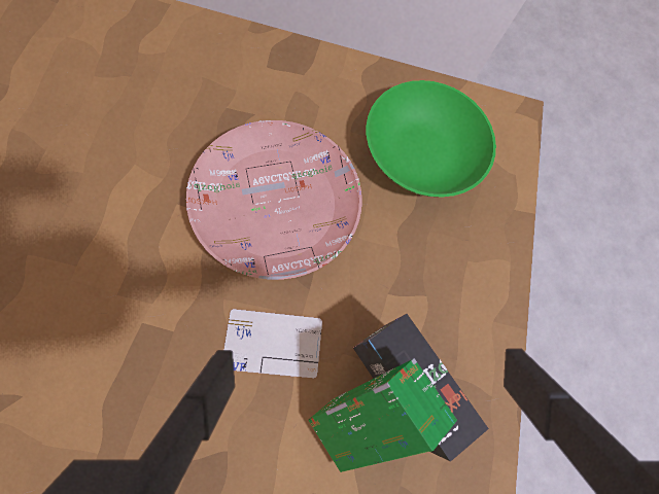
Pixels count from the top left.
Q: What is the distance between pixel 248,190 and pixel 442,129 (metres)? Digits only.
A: 0.229
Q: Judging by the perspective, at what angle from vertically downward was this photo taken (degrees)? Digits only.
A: 19
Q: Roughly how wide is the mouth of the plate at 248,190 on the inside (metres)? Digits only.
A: 0.164
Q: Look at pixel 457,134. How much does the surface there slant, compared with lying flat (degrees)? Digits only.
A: 36
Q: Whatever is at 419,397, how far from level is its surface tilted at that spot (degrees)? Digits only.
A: 28
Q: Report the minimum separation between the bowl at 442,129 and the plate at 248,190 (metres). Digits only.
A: 0.022
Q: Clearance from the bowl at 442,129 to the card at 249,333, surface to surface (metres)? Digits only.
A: 0.151
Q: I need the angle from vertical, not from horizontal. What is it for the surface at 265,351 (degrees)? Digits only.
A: 90
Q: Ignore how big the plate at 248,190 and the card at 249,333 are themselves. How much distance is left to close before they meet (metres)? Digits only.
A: 0.034
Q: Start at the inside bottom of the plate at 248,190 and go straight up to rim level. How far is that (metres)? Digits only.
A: 0.017
